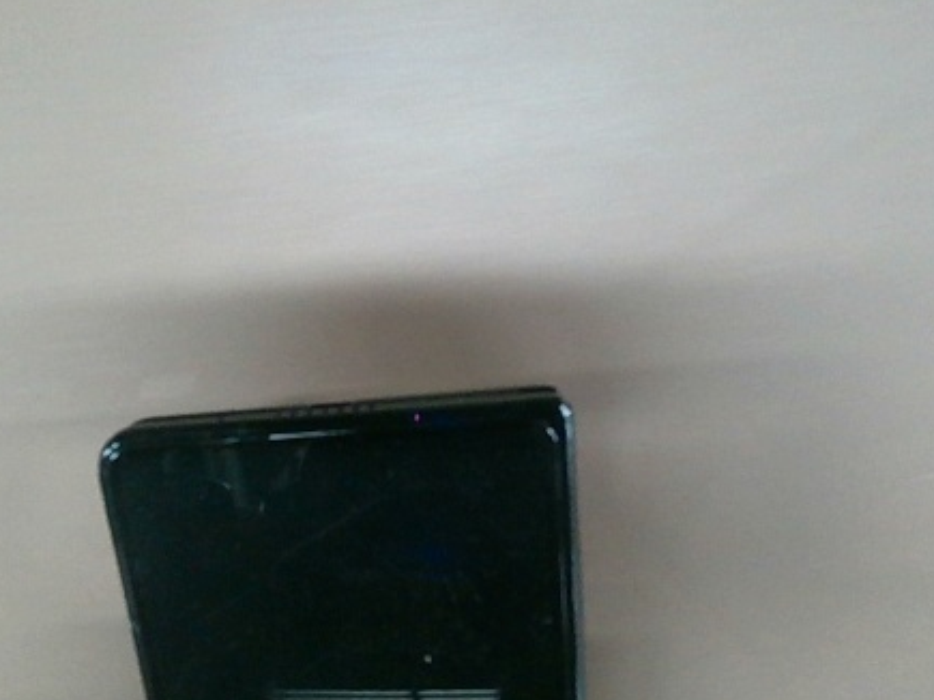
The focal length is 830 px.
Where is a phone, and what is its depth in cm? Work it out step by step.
Position in the image: (353, 574)
Edge pixels: (145, 682), (578, 668)
Size in the image = sqrt((578 - 145)^2 + (682 - 668)^2) = 433 px
Physical size ≈ 7.1 cm
Depth = focal length * physical size / size in the image = 830 * 7.1 / 433 = 13.6 cm
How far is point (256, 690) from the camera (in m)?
0.135
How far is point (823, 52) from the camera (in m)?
0.162
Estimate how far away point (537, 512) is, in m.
0.126
